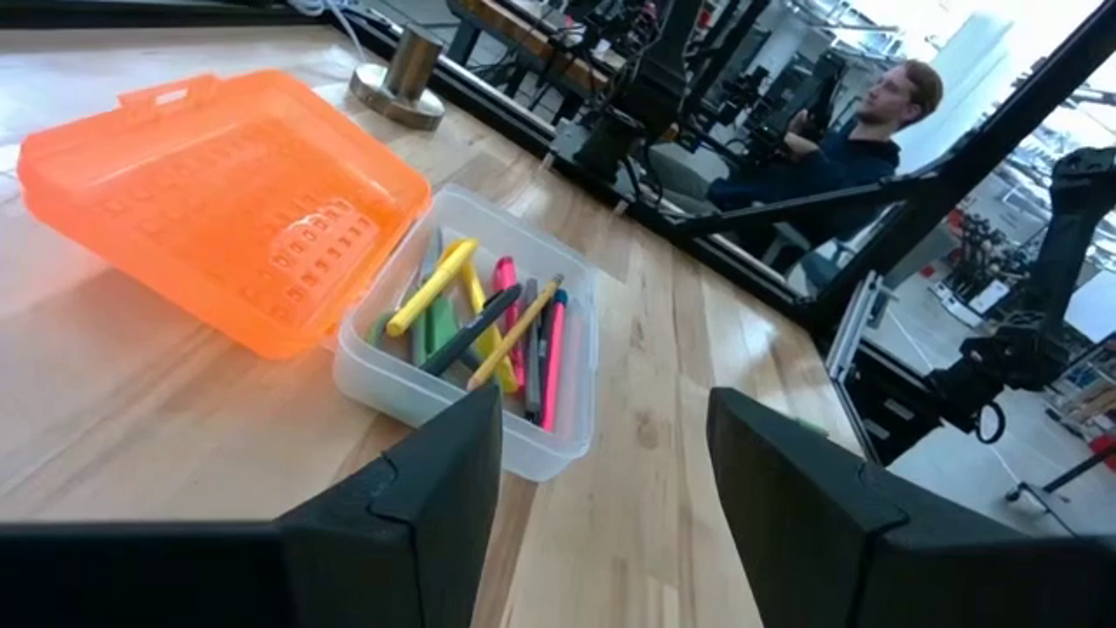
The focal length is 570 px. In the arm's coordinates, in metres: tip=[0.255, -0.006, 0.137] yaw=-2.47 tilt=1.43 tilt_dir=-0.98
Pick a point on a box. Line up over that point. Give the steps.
Box: at (377, 377)
Spot straight below the gripper: below the picture
Gap right in the picture ≈ -0.042 m
Gap up in the picture ≈ 0.118 m
Picture right, in the arm's axes = (cos(yaw), sin(yaw)) = (cos(-2.47), sin(-2.47)) = (-0.783, -0.622)
Picture up, in the arm's axes = (-sin(yaw), cos(yaw)) = (0.622, -0.783)
Move = gap right × picture right + gap up × picture up = -0.042 × (-0.783, -0.622) + 0.118 × (0.622, -0.783) = (0.106, -0.066) m
New position = tip + move = (0.255, -0.006) + (0.106, -0.066) = (0.361, -0.072) m
Length of the move = √(0.106² + (-0.066)²) = 0.125 m
Lined up already (within 0.02 m)? 0.125 ≥ 0.02, so no
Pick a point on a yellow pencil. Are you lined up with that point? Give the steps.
Yellow pencil: at (536, 306)
Spot straight below the gripper: below the picture
Gap right in the picture ≈ 0.030 m
Gap up in the picture ≈ 0.253 m
Picture right, in the arm's axes = (cos(yaw), sin(yaw)) = (cos(-2.47), sin(-2.47)) = (-0.783, -0.622)
Picture up, in the arm's axes = (-sin(yaw), cos(yaw)) = (0.622, -0.783)
Move = gap right × picture right + gap up × picture up = 0.030 × (-0.783, -0.622) + 0.253 × (0.622, -0.783) = (0.134, -0.217) m
New position = tip + move = (0.255, -0.006) + (0.134, -0.217) = (0.389, -0.223) m
Length of the move = √(0.134² + (-0.217)²) = 0.255 m
Lined up (within 0.02 m)? 0.255 ≥ 0.02, so no
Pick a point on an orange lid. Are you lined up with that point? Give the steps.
Orange lid: at (222, 185)
Spot straight below the gripper: below the picture
Gap right in the picture ≈ -0.170 m
Gap up in the picture ≈ 0.235 m
Picture right, in the arm's axes = (cos(yaw), sin(yaw)) = (cos(-2.47), sin(-2.47)) = (-0.783, -0.622)
Picture up, in the arm's axes = (-sin(yaw), cos(yaw)) = (0.622, -0.783)
Move = gap right × picture right + gap up × picture up = -0.170 × (-0.783, -0.622) + 0.235 × (0.622, -0.783) = (0.279, -0.078) m
New position = tip + move = (0.255, -0.006) + (0.279, -0.078) = (0.534, -0.084) m
Length of the move = √(0.279² + (-0.078)²) = 0.290 m
Lined up (within 0.02 m)? 0.290 ≥ 0.02, so no
